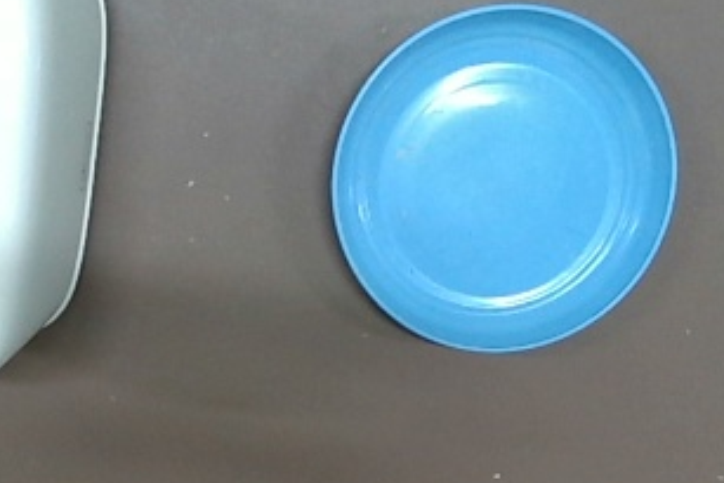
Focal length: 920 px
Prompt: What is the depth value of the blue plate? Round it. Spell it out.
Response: Fifty-three centimetres.

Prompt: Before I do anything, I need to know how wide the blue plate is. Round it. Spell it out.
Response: Twenty centimetres.

